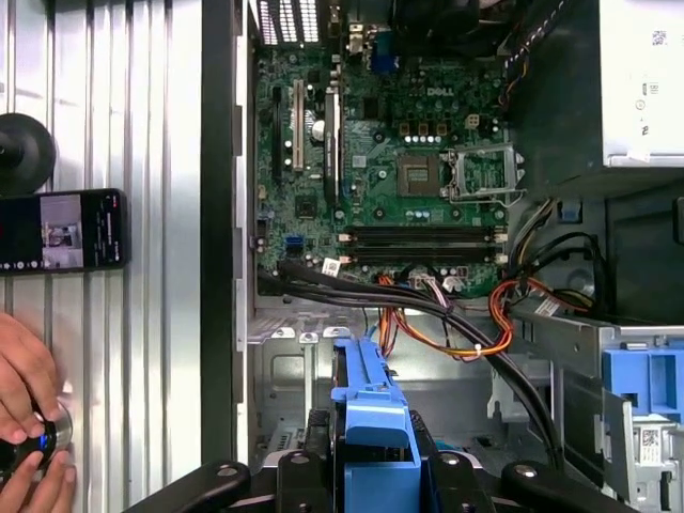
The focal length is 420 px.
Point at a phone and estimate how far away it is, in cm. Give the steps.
Pixel: (53, 232)
Edges: (61, 193), (64, 272)
Size in the image = √((64 − 61)² + (272 − 193)²) = 79 px
Physical size ≈ 7.8 cm
Depth = focal length × physical size / size in the image = 420 × 7.8 / 79 = 41.5 cm
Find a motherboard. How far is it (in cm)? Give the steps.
Pixel: (386, 159)
Edges: (256, 158), (515, 182)
Size in the image = √((515 − 256)² + (182 − 158)²) = 260 px
Physical size ≈ 24.7 cm
Depth = focal length × physical size / size in the image = 420 × 24.7 / 260 = 39.9 cm
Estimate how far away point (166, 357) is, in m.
0.425
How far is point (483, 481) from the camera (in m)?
0.108
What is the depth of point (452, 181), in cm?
41.0
